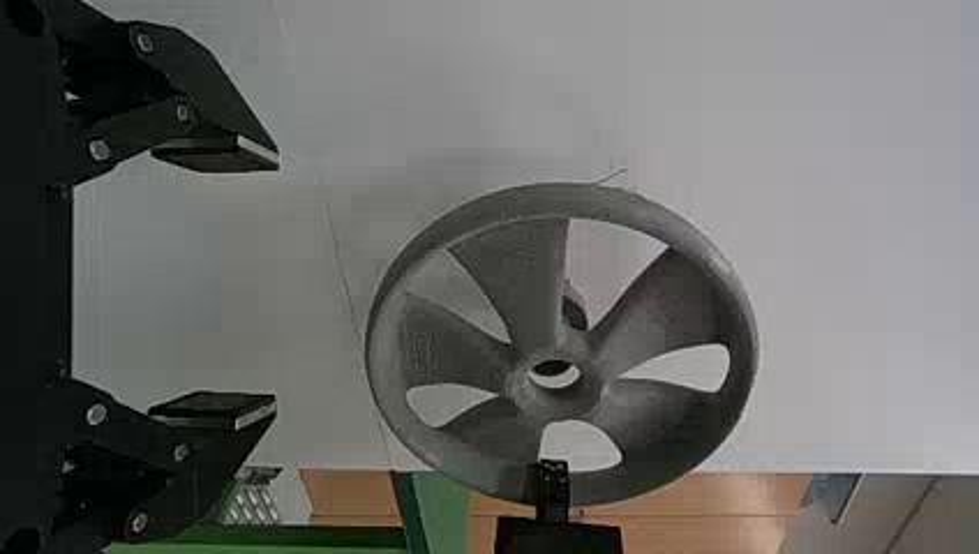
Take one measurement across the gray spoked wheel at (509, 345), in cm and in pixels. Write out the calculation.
Real span ≈ 27.5 cm
Edge pixels: (368, 345), (756, 345)
Apparent span = 756 - 368 = 388 px
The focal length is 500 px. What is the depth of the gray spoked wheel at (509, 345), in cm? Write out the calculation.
Distance = focal length · real span / apparent span = 500 · 27.5 / 388 = 35.4 cm
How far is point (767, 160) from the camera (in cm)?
40.1
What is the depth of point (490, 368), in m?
0.376
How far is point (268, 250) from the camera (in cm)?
47.3
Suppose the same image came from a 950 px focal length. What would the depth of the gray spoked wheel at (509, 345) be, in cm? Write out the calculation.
Distance = focal length · real span / apparent span = 950 · 27.5 / 388 = 67.3 cm
